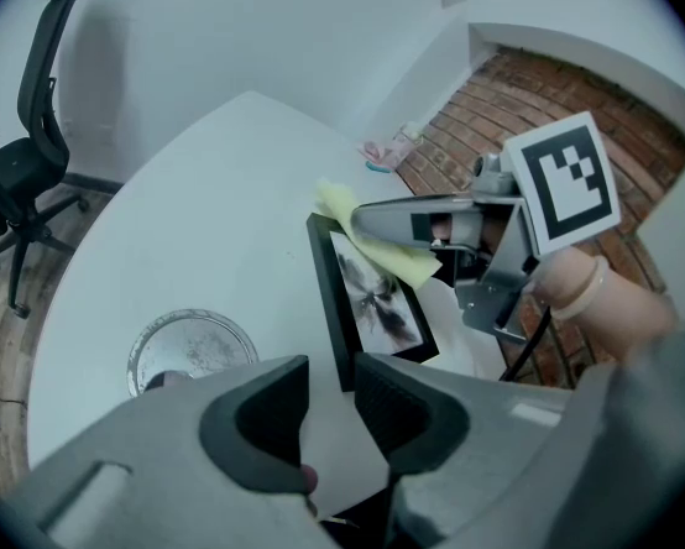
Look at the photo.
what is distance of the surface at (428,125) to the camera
57.9 centimetres
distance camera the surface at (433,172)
55.2 centimetres
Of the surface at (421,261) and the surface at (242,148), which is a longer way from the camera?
The surface at (242,148)
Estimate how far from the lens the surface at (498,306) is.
11.4 centimetres
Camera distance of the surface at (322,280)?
14.5 centimetres
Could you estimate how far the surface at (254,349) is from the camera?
9.4 centimetres
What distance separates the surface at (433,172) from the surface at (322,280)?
62.7 centimetres
